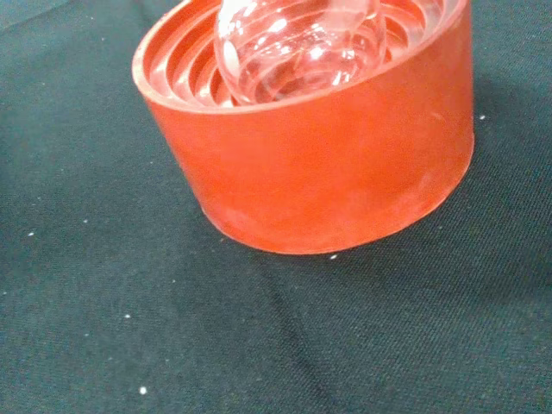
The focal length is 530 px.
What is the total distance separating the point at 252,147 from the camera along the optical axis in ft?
0.406

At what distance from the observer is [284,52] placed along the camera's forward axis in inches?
5.76

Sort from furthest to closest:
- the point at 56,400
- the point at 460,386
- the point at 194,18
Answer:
the point at 194,18, the point at 56,400, the point at 460,386

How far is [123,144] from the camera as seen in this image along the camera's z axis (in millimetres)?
218

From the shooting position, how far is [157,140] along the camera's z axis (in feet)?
0.699

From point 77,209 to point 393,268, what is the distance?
11.9 cm

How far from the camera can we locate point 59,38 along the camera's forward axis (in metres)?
0.327

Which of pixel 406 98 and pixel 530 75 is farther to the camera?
pixel 530 75

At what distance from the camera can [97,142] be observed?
224mm

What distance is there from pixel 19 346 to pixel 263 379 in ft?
0.250

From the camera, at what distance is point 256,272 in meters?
0.149

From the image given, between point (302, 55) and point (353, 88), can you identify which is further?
point (302, 55)

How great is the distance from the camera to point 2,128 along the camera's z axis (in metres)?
0.258

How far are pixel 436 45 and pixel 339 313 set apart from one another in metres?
0.068

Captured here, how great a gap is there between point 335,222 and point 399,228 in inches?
0.76

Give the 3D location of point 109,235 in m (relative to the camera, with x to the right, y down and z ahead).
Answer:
(-0.057, 0.009, 0.178)

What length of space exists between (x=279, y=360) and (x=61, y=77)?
8.71 inches

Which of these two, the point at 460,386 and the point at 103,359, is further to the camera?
the point at 103,359

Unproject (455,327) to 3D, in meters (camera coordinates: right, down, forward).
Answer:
(0.040, 0.027, 0.121)

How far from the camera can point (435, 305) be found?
126 mm

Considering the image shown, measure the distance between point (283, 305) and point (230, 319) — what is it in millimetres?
14

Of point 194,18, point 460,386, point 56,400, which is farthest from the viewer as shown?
point 194,18

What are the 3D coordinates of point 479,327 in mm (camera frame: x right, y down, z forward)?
(45, 27, 120)
